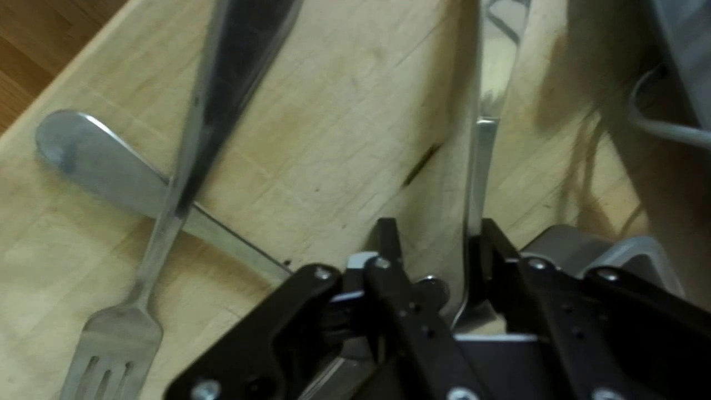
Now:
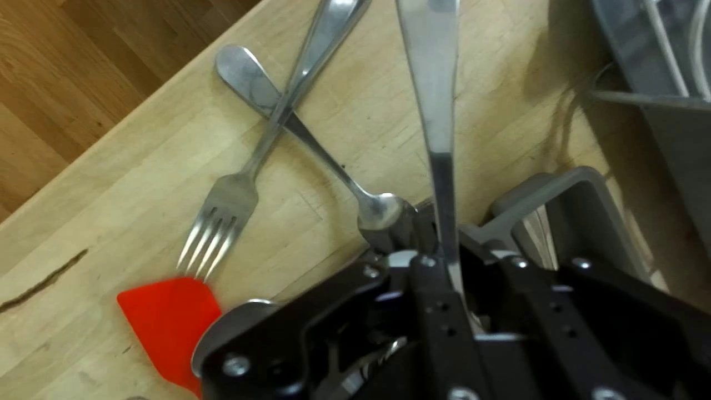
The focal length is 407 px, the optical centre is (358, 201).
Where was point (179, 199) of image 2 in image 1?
[30, 354]
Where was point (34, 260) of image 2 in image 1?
out of view
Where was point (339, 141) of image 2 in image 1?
[276, 230]
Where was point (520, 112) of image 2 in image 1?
[531, 150]
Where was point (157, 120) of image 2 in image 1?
out of view
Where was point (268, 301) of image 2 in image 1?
out of view
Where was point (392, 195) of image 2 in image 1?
hidden
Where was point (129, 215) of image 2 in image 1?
out of view
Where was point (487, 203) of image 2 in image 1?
hidden
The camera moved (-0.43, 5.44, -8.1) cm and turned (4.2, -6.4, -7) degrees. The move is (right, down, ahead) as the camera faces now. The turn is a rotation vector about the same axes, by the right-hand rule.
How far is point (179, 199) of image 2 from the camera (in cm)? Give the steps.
Match in image 1: (30, 354)
Lens distortion: small
Without the rotation = (30, 354) rotated by (-4.2, 6.4, 7) degrees = (75, 338)
Parallax in y = 338 − 199 = 139 px
Pixels from centre = 338 − 201 = 137 px
Depth = (focal length × move down − pixels from centre × move ahead) ÷ parallax = (407 × 5.44 − 137 × (-8.1)) ÷ 139 = (2214.08 − (-1109.7)) ÷ 139 = 3323.78 ÷ 139 = 23.9 cm
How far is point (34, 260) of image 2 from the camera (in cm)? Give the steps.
Match in image 1: out of view, so can't triangulate
Depth by eye ≈ 24.1 cm
